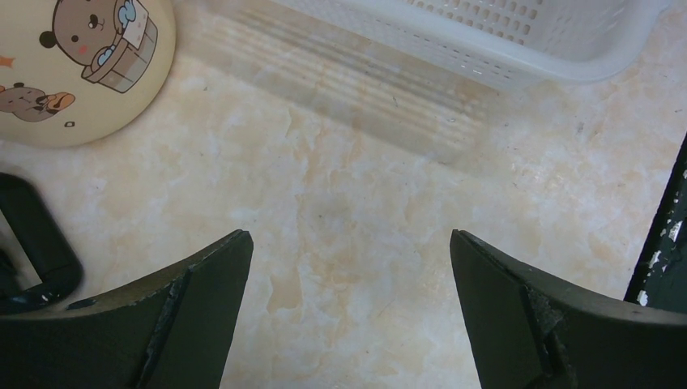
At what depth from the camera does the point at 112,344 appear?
0.064 m

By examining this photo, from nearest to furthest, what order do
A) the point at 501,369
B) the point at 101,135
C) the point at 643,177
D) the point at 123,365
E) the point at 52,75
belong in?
1. the point at 123,365
2. the point at 501,369
3. the point at 52,75
4. the point at 643,177
5. the point at 101,135

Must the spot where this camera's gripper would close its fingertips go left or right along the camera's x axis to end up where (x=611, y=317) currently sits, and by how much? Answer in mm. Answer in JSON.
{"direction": "right", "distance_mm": 45}

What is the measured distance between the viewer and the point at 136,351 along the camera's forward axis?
0.071 metres

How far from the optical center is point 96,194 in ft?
1.053

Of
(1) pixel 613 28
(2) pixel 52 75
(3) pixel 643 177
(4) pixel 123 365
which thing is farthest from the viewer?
(3) pixel 643 177

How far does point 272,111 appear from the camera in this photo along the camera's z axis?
31.9cm

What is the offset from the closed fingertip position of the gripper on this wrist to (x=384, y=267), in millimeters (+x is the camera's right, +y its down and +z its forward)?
(29, 40, 139)

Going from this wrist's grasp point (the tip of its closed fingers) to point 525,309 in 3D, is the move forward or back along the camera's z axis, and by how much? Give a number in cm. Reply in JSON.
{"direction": "back", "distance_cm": 6.4}

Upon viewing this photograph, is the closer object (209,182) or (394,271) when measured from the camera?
(394,271)

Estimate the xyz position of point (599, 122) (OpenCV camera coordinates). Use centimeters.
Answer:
(21.2, -6.1, 29.3)

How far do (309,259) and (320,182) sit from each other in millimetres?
66

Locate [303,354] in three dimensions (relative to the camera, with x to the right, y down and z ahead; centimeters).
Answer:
(-3.7, 12.9, 28.2)

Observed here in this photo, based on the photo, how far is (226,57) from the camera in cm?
33.2

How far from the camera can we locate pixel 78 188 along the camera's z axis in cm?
32.3

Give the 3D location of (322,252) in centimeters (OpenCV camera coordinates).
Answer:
(-2.3, 4.9, 29.5)

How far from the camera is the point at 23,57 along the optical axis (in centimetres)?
20.9

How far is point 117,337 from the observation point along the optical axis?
2.56 inches

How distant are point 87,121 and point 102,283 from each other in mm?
140

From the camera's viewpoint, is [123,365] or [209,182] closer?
[123,365]

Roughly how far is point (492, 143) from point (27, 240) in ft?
1.320

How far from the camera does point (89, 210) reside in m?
0.319

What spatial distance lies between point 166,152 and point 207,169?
45 mm

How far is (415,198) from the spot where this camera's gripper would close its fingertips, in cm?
15.7

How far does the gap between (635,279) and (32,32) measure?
44.6 centimetres

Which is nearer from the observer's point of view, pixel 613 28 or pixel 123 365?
pixel 123 365
